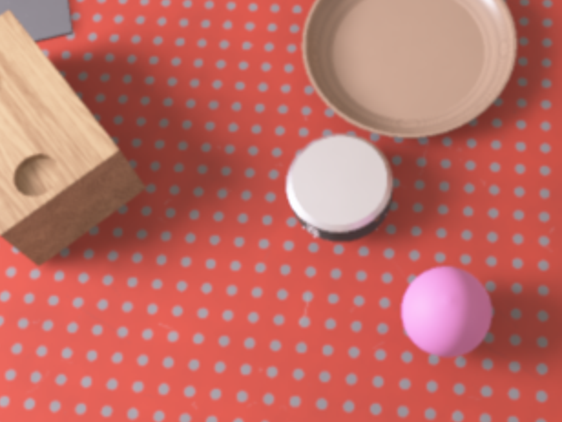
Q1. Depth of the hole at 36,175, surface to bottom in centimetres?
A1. 1

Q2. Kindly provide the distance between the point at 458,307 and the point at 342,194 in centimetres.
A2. 14

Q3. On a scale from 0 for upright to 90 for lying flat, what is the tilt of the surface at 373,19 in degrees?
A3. 90

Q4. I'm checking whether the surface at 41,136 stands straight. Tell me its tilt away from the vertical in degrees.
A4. 90

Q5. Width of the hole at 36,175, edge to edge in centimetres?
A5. 4

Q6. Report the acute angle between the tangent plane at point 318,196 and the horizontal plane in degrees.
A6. 0

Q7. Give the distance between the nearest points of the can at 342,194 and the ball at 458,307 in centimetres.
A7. 6

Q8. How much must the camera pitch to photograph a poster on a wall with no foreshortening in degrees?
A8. 68

